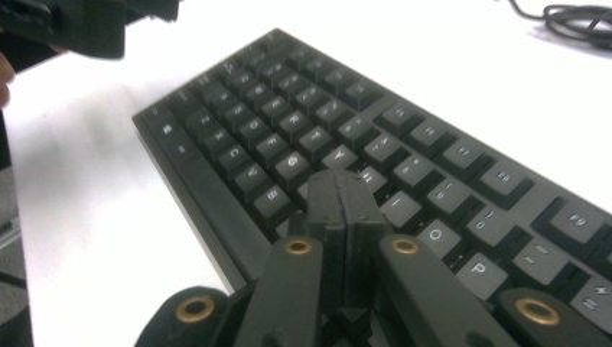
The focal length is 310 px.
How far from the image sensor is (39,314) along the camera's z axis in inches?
6.10

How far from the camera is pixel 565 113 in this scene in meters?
0.17

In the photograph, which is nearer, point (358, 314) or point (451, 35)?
point (358, 314)

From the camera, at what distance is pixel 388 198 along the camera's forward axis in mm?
138

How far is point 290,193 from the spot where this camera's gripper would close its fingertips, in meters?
0.04

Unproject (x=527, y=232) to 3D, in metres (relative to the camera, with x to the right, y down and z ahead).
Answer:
(0.083, 0.022, 0.117)

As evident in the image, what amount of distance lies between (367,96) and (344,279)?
120 millimetres

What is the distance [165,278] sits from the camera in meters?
0.15

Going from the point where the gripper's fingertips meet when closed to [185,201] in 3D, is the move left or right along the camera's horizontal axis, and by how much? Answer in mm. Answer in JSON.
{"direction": "left", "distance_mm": 71}

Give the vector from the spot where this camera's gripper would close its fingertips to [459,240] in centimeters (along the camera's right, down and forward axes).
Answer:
(4.9, 1.9, 0.5)

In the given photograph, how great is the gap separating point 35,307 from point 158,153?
9.7 centimetres

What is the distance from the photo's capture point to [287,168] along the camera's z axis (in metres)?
0.15

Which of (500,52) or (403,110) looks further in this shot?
(500,52)

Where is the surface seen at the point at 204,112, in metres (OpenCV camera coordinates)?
(-0.063, -0.038, 0.195)

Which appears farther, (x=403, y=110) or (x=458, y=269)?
(x=403, y=110)

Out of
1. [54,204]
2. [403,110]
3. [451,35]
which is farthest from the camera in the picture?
[451,35]

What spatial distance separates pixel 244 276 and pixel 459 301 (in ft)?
0.31

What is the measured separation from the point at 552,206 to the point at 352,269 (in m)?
0.10

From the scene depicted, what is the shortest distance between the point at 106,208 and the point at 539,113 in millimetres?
258

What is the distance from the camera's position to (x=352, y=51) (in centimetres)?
23.9

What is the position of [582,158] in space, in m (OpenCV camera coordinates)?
(0.136, -0.007, 0.153)

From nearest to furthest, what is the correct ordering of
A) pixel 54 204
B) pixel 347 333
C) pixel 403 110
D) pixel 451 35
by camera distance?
1. pixel 347 333
2. pixel 403 110
3. pixel 54 204
4. pixel 451 35

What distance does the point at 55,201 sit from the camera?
0.654 feet

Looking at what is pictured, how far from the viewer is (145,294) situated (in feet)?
0.50

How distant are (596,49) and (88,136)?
13.75 inches

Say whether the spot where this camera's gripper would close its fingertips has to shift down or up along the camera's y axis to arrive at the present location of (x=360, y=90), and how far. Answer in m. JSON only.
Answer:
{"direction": "up", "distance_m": 0.053}

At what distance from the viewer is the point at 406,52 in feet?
0.75
